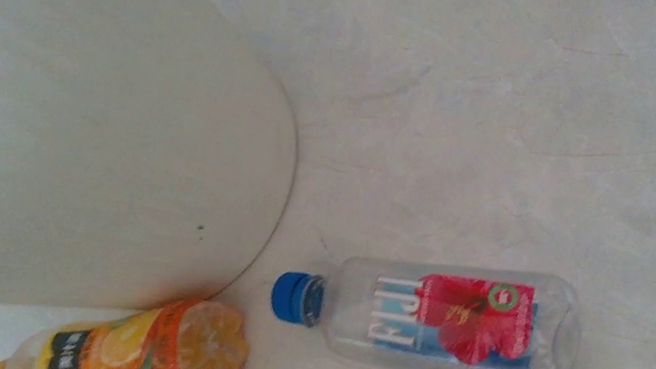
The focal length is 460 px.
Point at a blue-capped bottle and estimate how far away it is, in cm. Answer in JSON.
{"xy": [493, 330], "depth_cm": 20.0}
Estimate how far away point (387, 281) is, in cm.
22.6
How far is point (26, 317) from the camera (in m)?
0.409
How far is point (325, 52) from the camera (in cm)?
34.8
